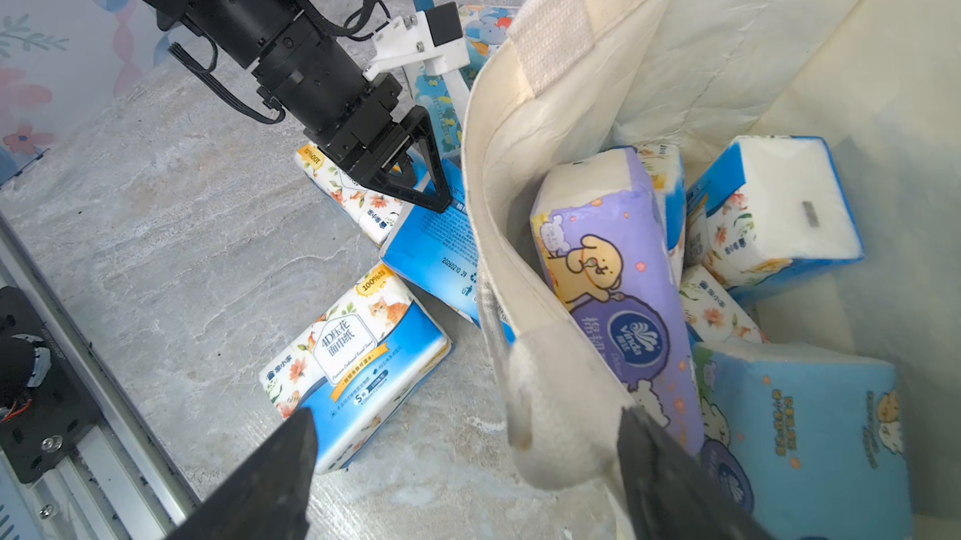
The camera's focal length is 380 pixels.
Toward the lavender tissue pack at pixel (595, 219), the bag at pixel (813, 5) must move in the image in this vertical direction: down.
Answer: to be horizontally centred in the photo, the bag at pixel (813, 5) moves left.
Horizontally in the image, the bag at pixel (813, 5) is, relative to the lavender tissue pack at pixel (595, 219), to the right.
